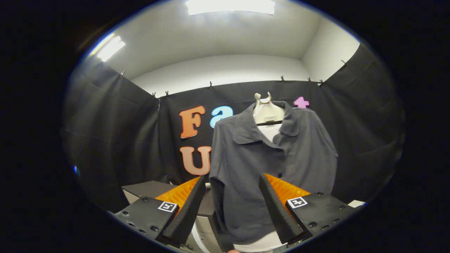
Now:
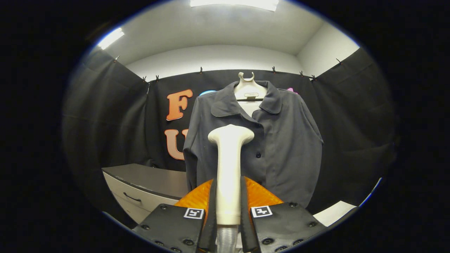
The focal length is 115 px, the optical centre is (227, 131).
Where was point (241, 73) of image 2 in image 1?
[257, 95]
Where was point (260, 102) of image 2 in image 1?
[279, 126]
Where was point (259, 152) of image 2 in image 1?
[280, 172]
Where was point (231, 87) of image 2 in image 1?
[250, 111]
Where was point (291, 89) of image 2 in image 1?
[301, 98]
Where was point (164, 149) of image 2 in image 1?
[180, 165]
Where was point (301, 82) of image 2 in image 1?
[310, 89]
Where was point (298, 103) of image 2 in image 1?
[314, 122]
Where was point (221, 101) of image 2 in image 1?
[242, 127]
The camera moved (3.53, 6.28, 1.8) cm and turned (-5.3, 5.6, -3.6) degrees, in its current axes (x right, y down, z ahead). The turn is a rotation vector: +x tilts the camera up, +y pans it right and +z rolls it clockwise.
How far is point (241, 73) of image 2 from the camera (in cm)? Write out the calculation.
In image 1: (257, 95)
Lens distortion: too large to triangulate
Estimated depth ≈ 42.6 cm
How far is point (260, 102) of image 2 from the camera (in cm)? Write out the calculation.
In image 1: (279, 126)
Lens distortion: too large to triangulate
Estimated depth ≈ 37.2 cm
